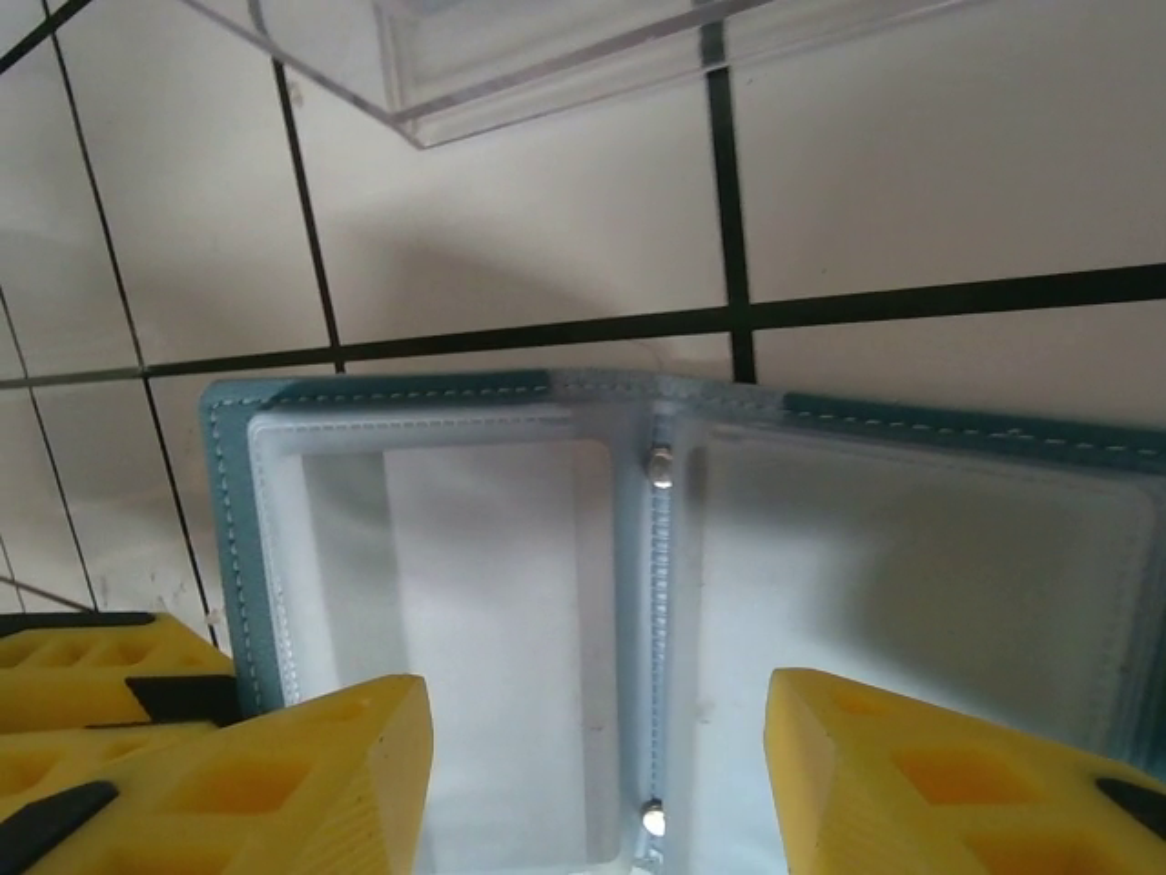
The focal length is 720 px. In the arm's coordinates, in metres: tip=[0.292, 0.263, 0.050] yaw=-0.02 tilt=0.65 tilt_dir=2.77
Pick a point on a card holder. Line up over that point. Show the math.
Card holder: pixel (596, 551)
Going straight down, the gripper lands at: (695, 625)
Offset right in the picture ≈ -0.015 m
Offset up in the picture ≈ 0.012 m
Picture right, in the arm's axes = (cos(yaw), sin(yaw)) = (cos(-0.02), sin(-0.02)) = (1.000, -0.020)
Picture up, in the arm's axes = (-sin(yaw), cos(yaw)) = (0.020, 1.000)
Move = offset right × picture right + offset up × picture up = -0.015 × (1.000, -0.020) + 0.012 × (0.020, 1.000) = (-0.015, 0.012) m
Target = tip + move = (0.292, 0.263) + (-0.015, 0.012) = (0.277, 0.275) m
Distance to move = √((-0.015)² + 0.012²) = 0.019 m
Lined up before moving (within 0.02 m)? 0.019 < 0.02, so yes
